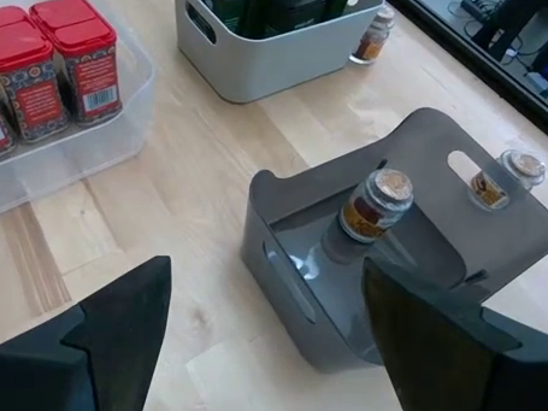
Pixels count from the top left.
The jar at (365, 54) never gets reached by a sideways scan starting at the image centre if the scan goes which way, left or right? left
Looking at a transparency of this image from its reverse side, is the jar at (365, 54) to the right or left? left
